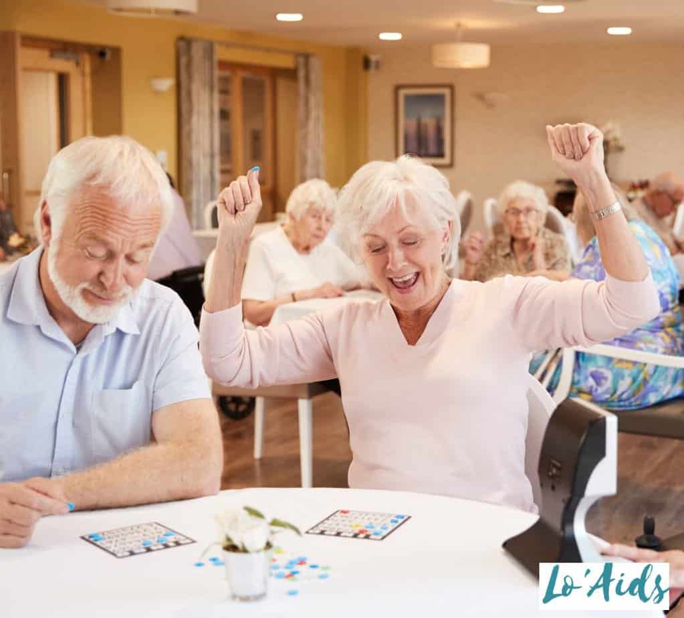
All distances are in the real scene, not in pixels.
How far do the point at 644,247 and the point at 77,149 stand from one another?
231 centimetres

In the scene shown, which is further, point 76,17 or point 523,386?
point 76,17

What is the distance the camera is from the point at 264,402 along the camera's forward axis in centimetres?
513

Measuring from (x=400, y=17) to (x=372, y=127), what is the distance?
4094mm

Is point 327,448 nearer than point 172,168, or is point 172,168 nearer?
point 327,448

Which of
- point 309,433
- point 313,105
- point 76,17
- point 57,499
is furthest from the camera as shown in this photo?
point 313,105

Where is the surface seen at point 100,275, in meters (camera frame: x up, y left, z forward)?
(0.06, 0.44, 2.02)

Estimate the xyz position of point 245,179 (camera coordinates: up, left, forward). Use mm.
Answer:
(255, 191, 2197)

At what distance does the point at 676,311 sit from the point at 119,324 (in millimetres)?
2573

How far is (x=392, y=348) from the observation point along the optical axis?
90.0 inches

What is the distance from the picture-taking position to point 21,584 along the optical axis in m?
1.54

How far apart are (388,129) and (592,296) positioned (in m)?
13.0

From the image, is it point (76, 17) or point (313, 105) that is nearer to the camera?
point (76, 17)

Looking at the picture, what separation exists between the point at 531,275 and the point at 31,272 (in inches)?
125

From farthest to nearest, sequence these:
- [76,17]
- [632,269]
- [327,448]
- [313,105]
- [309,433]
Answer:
[313,105] > [76,17] > [327,448] > [309,433] > [632,269]

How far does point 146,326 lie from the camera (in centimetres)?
212

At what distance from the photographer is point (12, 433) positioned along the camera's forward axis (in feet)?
6.64

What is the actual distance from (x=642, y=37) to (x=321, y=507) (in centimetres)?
1214

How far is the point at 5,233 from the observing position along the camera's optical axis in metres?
5.80

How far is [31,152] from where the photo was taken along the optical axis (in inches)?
372

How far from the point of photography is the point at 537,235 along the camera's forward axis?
5207 millimetres

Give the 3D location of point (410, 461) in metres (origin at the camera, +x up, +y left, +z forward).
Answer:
(-0.31, -0.14, 2.22)

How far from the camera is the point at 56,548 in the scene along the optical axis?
1685 mm
